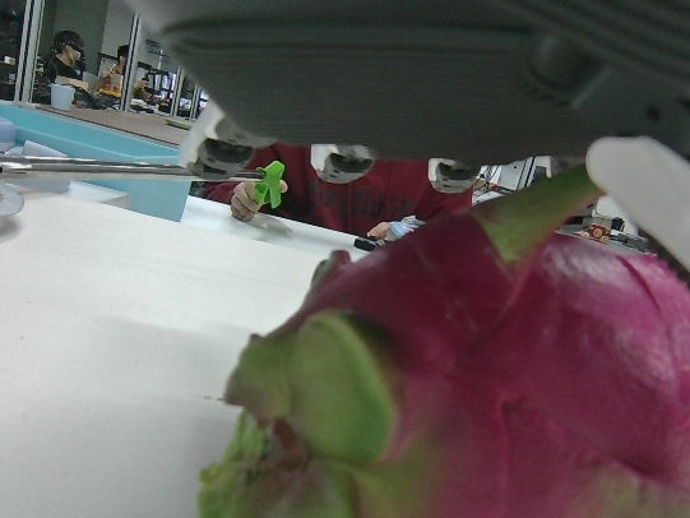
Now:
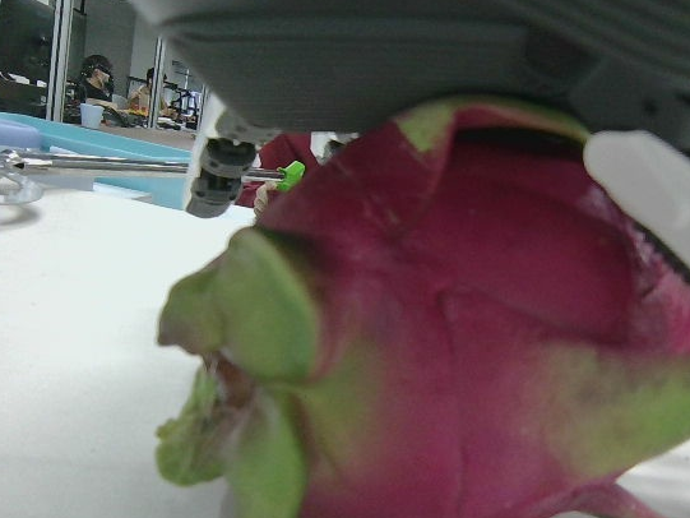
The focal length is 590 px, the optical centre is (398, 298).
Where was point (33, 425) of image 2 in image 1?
[34, 489]
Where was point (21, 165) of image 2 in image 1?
out of view
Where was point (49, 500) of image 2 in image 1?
out of view
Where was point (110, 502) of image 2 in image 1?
out of view
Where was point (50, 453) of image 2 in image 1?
out of view
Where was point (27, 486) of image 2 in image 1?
out of view
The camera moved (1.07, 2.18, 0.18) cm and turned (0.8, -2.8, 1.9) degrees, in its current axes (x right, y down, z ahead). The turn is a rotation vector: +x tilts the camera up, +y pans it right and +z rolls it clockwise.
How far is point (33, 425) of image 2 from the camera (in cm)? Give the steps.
Match in image 1: (34, 489)
Lens distortion: small
With the camera's turn undone = (34, 489) rotated by (-0.8, 2.8, -1.9) degrees = (78, 504)
Disparity in y = 504 - 425 = 79 px
Pixels from centre = 504 - 298 = 206 px
Depth = (focal length * move down - pixels from centre * move ahead) / disparity = (590 * 2.18 - 206 * 0.18) / 79 = (1286.2 - 37.08) / 79 = 1249.12 / 79 = 15.8 cm
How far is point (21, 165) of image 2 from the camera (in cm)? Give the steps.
Match in image 1: out of view, so can't triangulate
Depth ~ 43.8 cm
